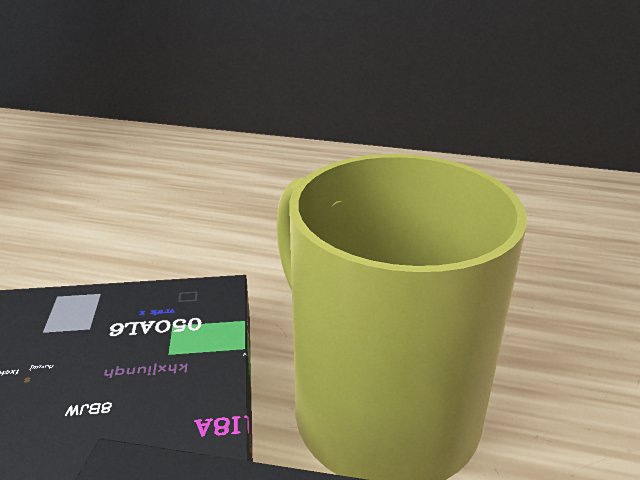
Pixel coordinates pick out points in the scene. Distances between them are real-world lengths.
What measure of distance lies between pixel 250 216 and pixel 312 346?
197mm

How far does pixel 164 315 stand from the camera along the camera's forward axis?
270 millimetres

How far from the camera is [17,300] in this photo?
0.28 m

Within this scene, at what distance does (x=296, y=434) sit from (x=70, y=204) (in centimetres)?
24.5

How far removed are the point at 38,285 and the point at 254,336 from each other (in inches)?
5.04

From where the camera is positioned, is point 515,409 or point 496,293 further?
point 515,409

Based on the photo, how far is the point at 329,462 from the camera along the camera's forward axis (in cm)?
23.4

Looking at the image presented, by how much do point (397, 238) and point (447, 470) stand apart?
0.303 ft

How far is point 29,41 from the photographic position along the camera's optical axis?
1.686 ft

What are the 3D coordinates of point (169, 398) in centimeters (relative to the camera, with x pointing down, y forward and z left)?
(5.9, 23.0, 5.6)

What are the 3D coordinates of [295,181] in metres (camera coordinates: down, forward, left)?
(-0.024, 0.254, 0.010)

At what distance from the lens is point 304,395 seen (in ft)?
0.76

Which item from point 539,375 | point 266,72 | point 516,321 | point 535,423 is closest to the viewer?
point 535,423

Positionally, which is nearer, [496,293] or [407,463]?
[496,293]

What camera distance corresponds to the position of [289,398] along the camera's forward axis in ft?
0.87

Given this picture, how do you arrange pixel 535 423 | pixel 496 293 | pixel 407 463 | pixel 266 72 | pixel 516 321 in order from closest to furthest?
pixel 496 293 < pixel 407 463 < pixel 535 423 < pixel 516 321 < pixel 266 72

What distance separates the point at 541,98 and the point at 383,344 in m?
0.31

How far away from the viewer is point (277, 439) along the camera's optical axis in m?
0.25

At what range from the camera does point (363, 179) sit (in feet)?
0.79

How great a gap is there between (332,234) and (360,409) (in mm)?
71

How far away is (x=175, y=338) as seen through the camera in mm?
257

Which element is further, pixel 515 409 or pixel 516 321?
pixel 516 321

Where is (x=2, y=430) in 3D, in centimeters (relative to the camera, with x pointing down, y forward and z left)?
(6.7, 21.7, 11.2)
